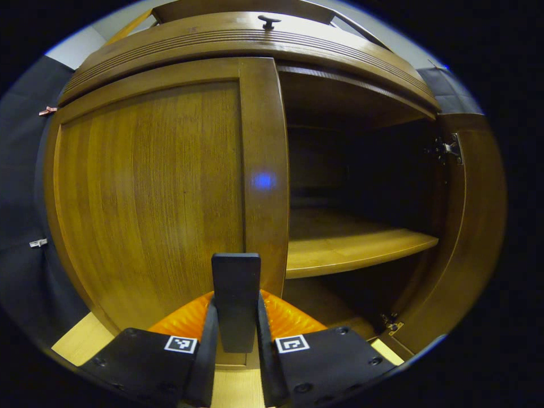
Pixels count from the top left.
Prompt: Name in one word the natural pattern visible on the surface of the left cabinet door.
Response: Woodgrain

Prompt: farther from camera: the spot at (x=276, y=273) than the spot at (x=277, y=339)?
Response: yes

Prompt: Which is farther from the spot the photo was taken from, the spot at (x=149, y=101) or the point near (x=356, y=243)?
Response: the point near (x=356, y=243)

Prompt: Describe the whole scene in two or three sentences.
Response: A wide-angle view shows a brown wooden cabinet with two doors, the right one swung open to reveal a dark interior with a shelf. A black gripper with orange parts and printed square markers reaches in from the bottom. Dark fabric hangs to the left of the cabinet, and the edges of the view are black.

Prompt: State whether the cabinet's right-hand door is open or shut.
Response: Wide open

